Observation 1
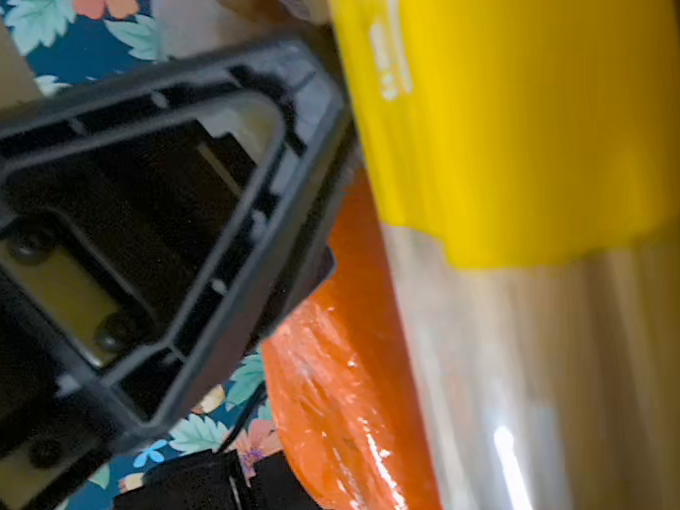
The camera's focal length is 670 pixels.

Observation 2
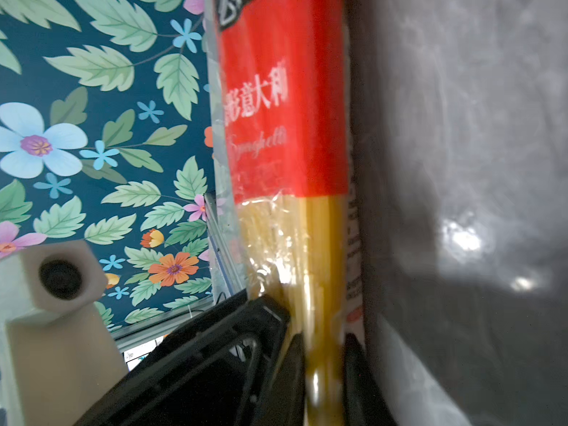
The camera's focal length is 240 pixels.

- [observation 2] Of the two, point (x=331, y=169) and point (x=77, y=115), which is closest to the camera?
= point (x=331, y=169)
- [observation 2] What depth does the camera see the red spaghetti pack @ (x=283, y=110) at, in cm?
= 8.2
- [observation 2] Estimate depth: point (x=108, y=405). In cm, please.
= 9.0
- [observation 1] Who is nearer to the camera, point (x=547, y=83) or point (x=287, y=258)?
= point (x=547, y=83)
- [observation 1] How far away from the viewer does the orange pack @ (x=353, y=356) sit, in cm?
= 25.8
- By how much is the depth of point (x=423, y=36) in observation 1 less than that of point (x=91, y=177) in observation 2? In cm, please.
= 30.8
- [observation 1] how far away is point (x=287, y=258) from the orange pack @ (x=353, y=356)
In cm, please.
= 11.1
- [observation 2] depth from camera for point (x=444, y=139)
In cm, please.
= 6.3
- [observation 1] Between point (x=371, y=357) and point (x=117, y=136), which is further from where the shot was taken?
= point (x=371, y=357)
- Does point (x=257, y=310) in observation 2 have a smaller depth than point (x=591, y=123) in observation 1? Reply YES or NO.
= NO.
